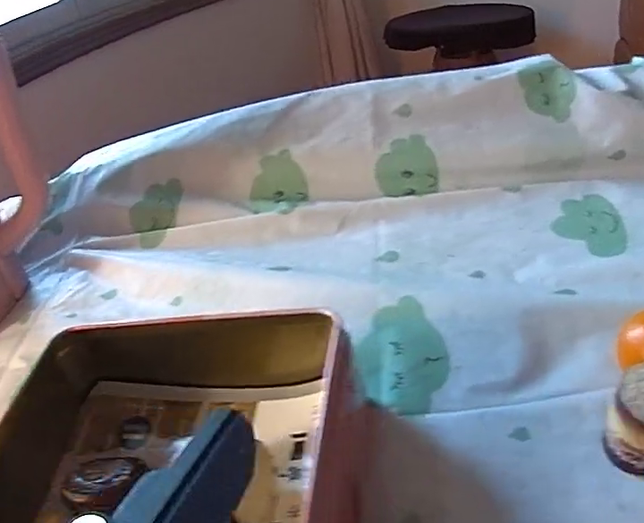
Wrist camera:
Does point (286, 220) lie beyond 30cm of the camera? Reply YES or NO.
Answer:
YES
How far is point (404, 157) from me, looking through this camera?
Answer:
37.1cm
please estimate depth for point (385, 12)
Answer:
239.8cm
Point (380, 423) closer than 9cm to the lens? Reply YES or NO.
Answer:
NO
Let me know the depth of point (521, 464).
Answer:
18.2cm
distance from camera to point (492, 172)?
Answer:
35.7cm
